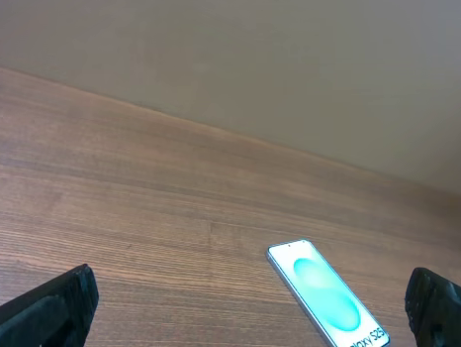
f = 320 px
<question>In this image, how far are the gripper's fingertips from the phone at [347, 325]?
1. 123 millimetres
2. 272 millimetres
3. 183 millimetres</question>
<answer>2.</answer>
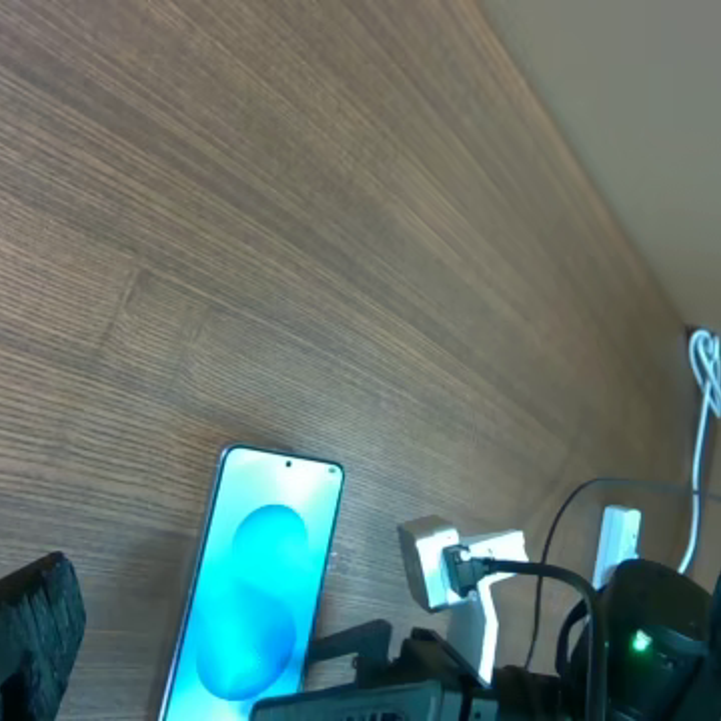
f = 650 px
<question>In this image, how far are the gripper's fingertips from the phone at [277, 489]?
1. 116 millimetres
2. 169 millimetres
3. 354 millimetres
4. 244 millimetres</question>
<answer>4.</answer>
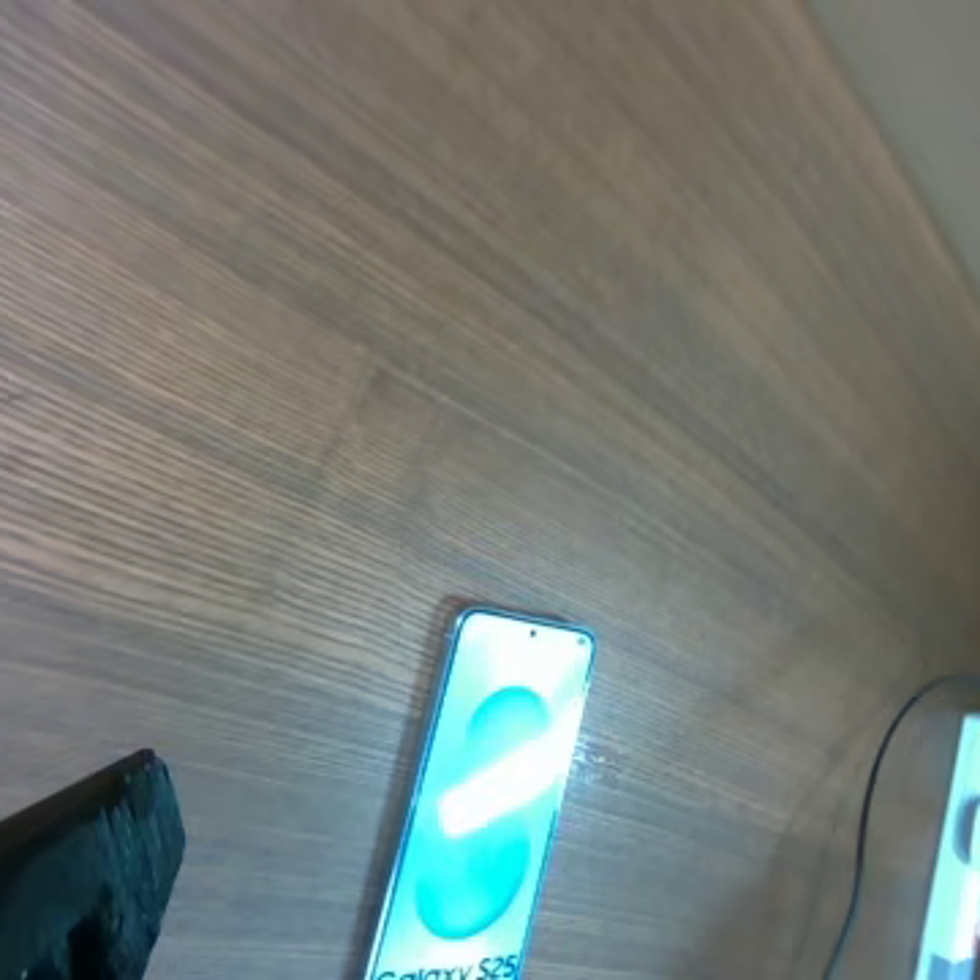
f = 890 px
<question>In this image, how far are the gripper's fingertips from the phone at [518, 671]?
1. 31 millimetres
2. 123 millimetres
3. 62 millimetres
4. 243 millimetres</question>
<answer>4.</answer>
